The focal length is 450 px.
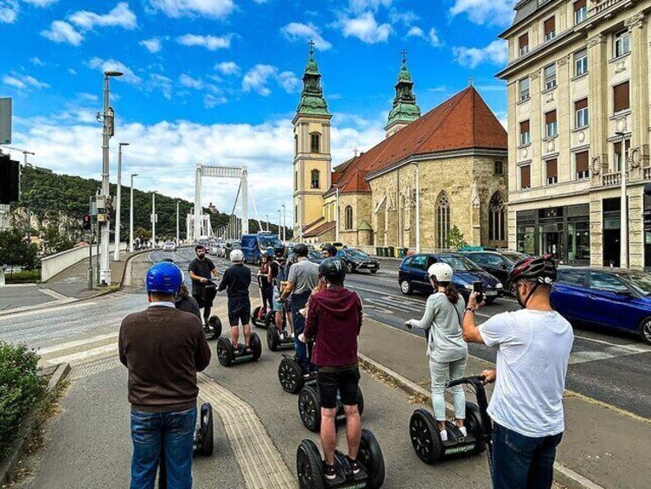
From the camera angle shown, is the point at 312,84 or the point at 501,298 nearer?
the point at 501,298

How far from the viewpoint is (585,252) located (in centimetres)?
2763

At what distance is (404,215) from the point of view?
50.5 metres

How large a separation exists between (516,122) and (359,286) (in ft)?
71.7

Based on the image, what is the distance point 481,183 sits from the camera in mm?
42849

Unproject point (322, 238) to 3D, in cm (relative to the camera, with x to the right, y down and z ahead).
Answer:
(-55, -92, 6744)

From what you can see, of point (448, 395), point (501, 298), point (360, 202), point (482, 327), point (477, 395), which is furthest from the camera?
point (360, 202)

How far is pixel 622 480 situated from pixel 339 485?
2.36 metres

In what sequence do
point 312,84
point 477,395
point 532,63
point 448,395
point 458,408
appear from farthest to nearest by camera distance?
point 312,84 → point 532,63 → point 448,395 → point 458,408 → point 477,395

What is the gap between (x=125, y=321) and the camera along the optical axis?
2787 mm

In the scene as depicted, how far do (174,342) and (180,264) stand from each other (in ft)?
107

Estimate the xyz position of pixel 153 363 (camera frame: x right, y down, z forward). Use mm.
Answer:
(-1049, 727, 2690)

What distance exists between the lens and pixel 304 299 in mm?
6405

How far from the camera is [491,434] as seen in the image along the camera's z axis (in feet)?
9.19

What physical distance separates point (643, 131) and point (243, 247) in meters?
27.5

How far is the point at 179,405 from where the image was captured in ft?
8.95

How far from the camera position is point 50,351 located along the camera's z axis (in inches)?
329

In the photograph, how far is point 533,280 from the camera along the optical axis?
7.86ft

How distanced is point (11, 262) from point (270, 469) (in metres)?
33.4

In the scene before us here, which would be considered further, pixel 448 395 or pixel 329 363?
pixel 448 395

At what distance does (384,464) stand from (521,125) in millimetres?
34775

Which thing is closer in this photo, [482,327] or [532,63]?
[482,327]

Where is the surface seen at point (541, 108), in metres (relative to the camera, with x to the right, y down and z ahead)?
(15.06, -9.47, 31.40)
